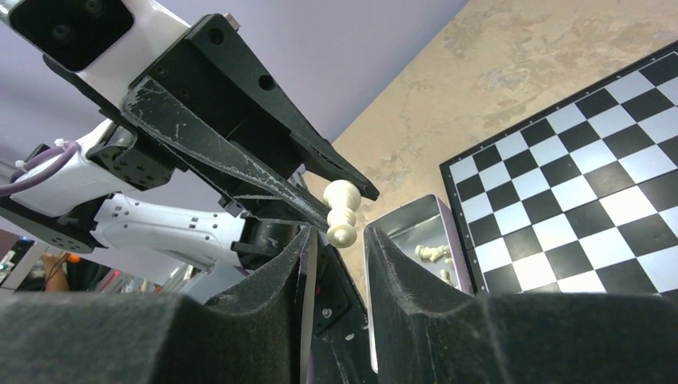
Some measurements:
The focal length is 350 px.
Q: Work out how far the spot at pixel [252, 103] is from the camera's viewpoint.
A) 125 millimeters B) 181 millimeters C) 87 millimeters D) 262 millimeters
A: B)
Q: In the actual world, the spot at pixel [464, 206] is how far from the spot at pixel [488, 209]?
A) 53 millimeters B) 31 millimeters
A: B)
Q: How far off is the spot at pixel [172, 114] from the spot at pixel [652, 229]?
A) 567 millimeters B) 242 millimeters C) 158 millimeters D) 371 millimeters
A: D)
Q: Say whether the spot at pixel [488, 209] is located less than 900 millimeters from the camera that shot this.
A) Yes B) No
A: A)
